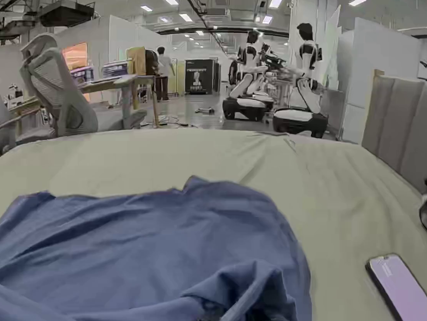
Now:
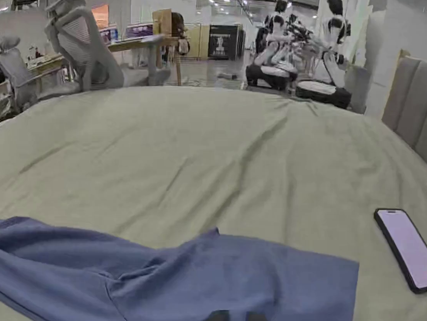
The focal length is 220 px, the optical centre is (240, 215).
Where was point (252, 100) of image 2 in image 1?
[227, 142]
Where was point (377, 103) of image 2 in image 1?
[355, 125]
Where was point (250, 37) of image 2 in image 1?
[226, 70]
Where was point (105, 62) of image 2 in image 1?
[79, 106]
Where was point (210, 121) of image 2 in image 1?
[182, 171]
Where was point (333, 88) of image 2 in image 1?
[309, 114]
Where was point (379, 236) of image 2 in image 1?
[372, 292]
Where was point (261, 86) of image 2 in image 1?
[238, 119]
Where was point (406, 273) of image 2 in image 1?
out of view
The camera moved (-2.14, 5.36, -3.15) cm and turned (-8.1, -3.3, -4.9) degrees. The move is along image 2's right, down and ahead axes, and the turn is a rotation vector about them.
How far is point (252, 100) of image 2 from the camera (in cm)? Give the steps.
Match in image 1: (227, 142)
Lens distortion: too large to triangulate
Estimated depth ≈ 73.1 cm
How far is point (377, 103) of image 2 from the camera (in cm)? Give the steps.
Match in image 1: (355, 125)
Lens distortion: too large to triangulate
Estimated depth ≈ 222.2 cm
